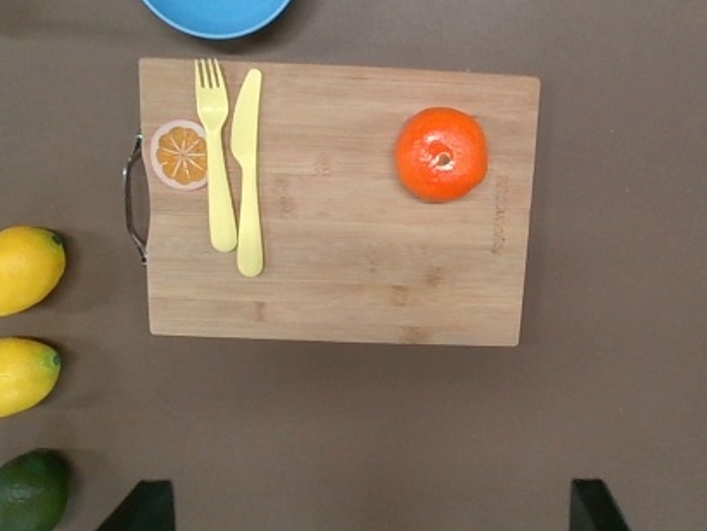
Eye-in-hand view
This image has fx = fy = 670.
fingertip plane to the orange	35.6 cm
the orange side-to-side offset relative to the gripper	2.7 cm to the right
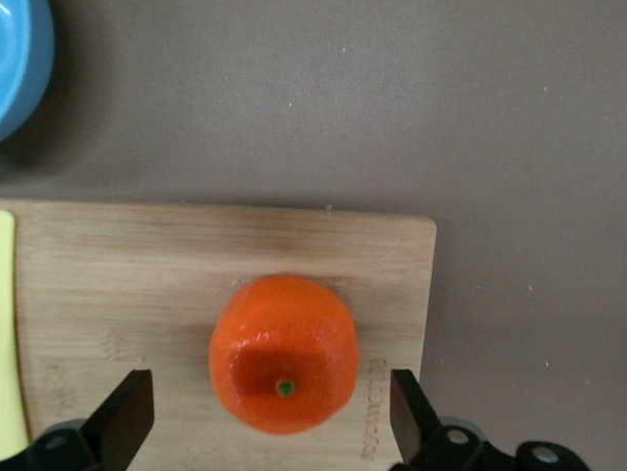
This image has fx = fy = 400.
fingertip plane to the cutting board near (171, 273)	6.1 cm
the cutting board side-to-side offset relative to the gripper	6.0 cm to the left
